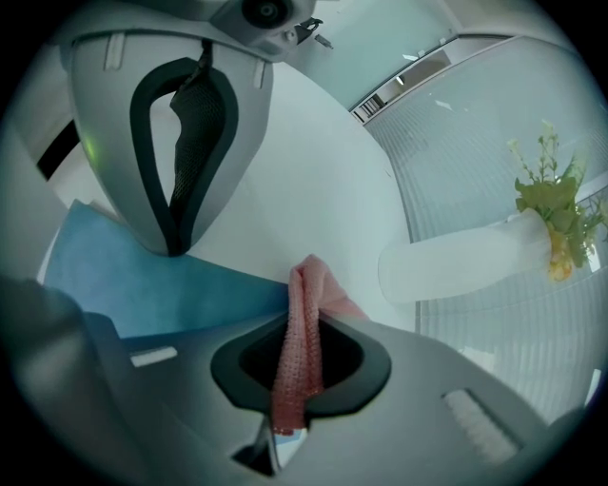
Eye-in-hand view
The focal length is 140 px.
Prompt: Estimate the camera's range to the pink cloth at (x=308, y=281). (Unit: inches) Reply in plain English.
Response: The depth of the pink cloth at (x=308, y=281) is 4.6 inches.

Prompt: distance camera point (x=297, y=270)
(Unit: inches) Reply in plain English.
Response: The distance between the lens and point (x=297, y=270) is 4.9 inches.

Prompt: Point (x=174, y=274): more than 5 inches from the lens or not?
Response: nope

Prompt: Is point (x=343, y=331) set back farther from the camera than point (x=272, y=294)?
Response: nope

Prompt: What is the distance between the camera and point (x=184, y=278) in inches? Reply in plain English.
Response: From where the picture was taken, point (x=184, y=278) is about 2.9 inches away.

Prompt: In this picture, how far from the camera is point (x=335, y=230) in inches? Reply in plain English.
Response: The depth at point (x=335, y=230) is 7.1 inches.

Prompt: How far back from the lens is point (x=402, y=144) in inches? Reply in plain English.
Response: The depth at point (x=402, y=144) is 22.0 inches.

